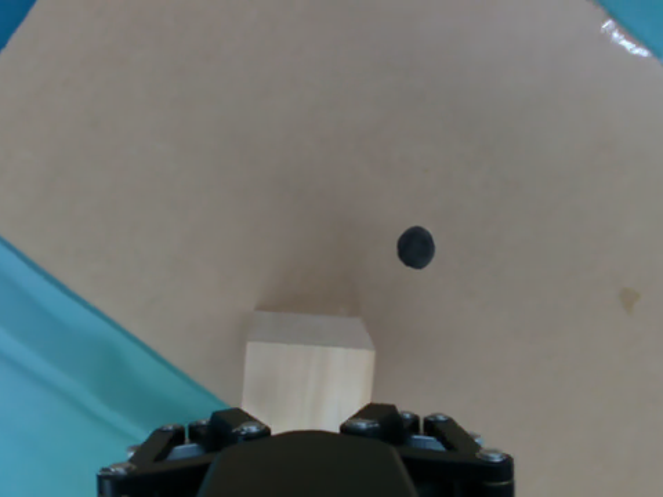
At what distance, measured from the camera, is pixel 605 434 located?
0.357m

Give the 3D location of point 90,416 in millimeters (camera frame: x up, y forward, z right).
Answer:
(-91, 336, -131)

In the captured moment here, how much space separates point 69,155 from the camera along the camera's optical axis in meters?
0.314

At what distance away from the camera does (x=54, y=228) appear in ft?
1.046

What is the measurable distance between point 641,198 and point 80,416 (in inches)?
12.75

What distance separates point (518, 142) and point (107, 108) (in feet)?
0.695

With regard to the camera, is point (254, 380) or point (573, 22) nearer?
point (254, 380)

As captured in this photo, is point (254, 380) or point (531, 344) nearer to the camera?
point (254, 380)

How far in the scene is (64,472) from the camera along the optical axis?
1.114 feet

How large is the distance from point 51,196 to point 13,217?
0.023 metres

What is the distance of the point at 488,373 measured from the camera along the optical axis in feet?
1.136

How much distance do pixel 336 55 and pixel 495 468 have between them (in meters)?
0.237

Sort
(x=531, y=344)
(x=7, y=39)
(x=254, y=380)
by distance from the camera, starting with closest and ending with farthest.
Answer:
(x=254, y=380) → (x=7, y=39) → (x=531, y=344)

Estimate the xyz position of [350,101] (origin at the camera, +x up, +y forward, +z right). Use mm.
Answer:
(75, 321, 9)

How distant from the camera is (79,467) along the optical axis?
340mm

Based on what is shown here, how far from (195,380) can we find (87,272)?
0.081 meters

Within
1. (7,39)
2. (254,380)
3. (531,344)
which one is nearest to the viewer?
(254,380)

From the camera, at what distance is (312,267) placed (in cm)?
33.1

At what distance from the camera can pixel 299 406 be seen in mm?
281

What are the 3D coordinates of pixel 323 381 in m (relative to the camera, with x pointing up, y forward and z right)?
(-0.060, 0.281, -0.003)

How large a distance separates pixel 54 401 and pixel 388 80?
24.6 centimetres

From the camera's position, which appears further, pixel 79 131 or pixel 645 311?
pixel 645 311

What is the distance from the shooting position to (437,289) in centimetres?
33.8
